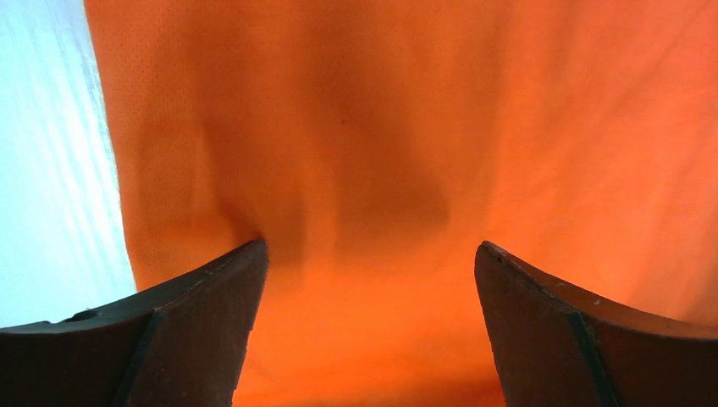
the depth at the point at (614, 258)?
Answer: Roughly 19.6 cm.
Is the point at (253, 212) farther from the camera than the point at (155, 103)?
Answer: Yes.
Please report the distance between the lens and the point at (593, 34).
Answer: Roughly 13.8 cm.
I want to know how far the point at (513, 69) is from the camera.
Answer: Roughly 13.6 cm.
